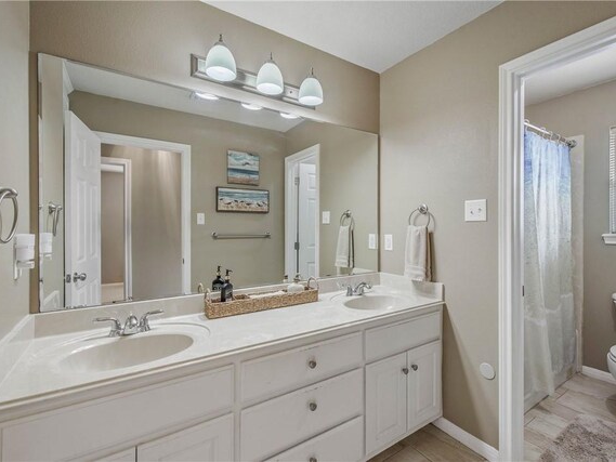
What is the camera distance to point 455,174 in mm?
1743

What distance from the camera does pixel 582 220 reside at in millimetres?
2384

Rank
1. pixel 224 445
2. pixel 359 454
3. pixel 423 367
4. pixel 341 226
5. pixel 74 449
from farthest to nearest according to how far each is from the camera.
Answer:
1. pixel 341 226
2. pixel 423 367
3. pixel 359 454
4. pixel 224 445
5. pixel 74 449

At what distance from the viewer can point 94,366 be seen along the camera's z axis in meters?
1.19

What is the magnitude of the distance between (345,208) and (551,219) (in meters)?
1.53

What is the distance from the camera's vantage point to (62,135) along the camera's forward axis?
1316 mm

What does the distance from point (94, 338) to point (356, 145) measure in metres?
1.89

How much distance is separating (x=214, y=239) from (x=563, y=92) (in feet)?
10.00

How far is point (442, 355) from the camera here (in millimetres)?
1823

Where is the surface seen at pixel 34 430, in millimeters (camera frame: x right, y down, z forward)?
(-736, 537, 843)

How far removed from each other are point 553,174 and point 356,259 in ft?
5.30

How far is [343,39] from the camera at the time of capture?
6.11 ft

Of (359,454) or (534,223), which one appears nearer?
(359,454)

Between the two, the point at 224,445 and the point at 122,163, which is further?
the point at 122,163

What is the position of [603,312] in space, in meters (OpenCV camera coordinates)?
(2.38, 0.65, 2.28)

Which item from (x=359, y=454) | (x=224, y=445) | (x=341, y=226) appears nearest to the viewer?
(x=224, y=445)

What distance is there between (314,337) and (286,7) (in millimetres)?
1692

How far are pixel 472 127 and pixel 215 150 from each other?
1.46 metres

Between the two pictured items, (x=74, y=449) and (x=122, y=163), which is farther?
(x=122, y=163)

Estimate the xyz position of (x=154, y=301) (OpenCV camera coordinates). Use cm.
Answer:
(-73, 34, 147)

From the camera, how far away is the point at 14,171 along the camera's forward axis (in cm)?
109

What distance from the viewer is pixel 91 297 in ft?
4.54

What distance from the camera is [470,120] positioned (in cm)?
167
